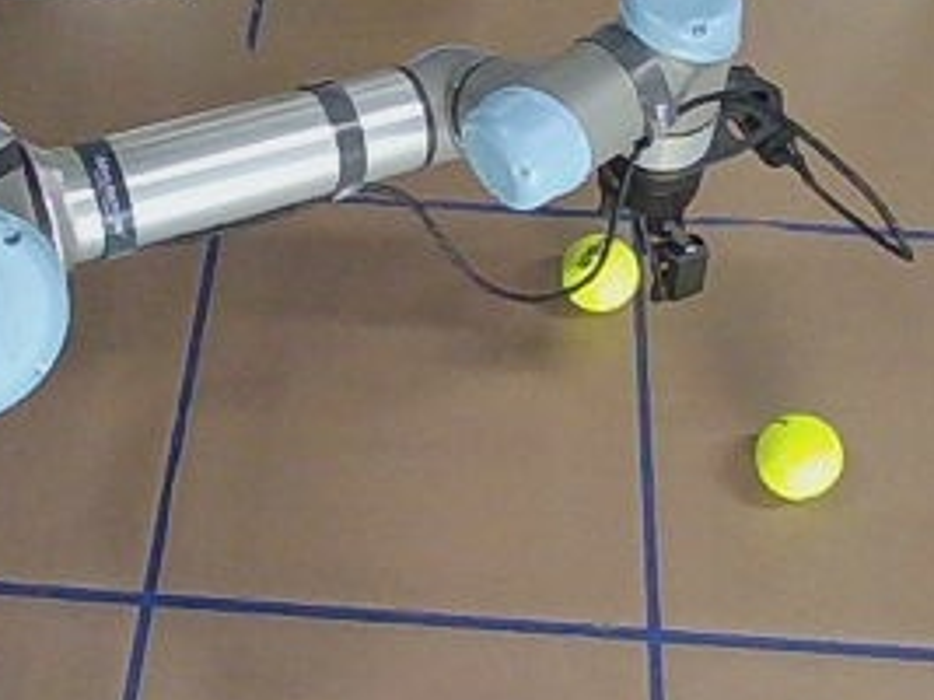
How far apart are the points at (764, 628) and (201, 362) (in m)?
0.517
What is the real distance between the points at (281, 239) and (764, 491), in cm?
48.7
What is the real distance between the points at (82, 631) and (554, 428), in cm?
41.9
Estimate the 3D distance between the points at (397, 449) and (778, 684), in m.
0.349
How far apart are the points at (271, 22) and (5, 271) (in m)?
0.800
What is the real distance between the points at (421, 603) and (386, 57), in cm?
58.3
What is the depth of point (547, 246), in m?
1.214
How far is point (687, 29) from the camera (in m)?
0.796
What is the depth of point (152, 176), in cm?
81.5
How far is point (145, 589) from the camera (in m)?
1.027
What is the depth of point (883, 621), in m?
1.012
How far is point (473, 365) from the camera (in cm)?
114.0
